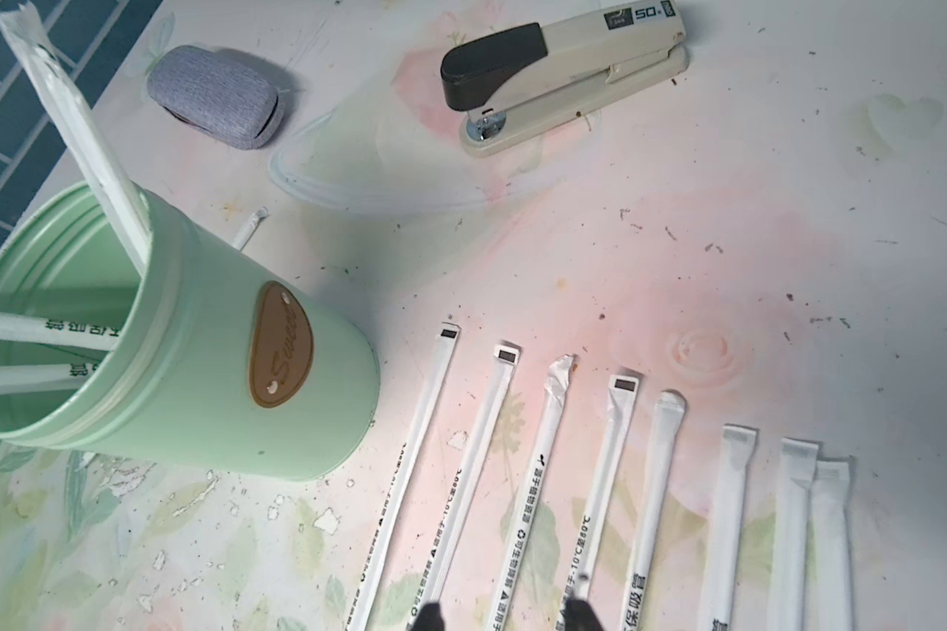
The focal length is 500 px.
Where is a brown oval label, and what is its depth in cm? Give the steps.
Position in the image: (281, 347)
Edges: (272, 407), (291, 293)
Size in the image = sqrt((291 - 272)^2 + (407 - 293)^2) = 116 px
Physical size ≈ 5.4 cm
Distance from the camera = focal length * physical size / size in the image = 500 * 5.4 / 116 = 23.3 cm
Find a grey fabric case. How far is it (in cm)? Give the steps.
Position in the image: (202, 84)
Edges: (198, 130), (234, 58)
Size in the image = sqrt((234 - 198)^2 + (130 - 58)^2) = 80 px
Physical size ≈ 6.6 cm
Distance from the camera = focal length * physical size / size in the image = 500 * 6.6 / 80 = 41.2 cm
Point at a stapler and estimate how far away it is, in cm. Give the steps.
Position in the image: (535, 75)
Edges: (451, 108), (682, 21)
Size in the image = sqrt((682 - 451)^2 + (108 - 21)^2) = 247 px
Physical size ≈ 14.6 cm
Distance from the camera = focal length * physical size / size in the image = 500 * 14.6 / 247 = 29.6 cm
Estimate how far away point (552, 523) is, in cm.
25.9
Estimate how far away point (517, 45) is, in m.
0.297
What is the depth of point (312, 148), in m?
0.412
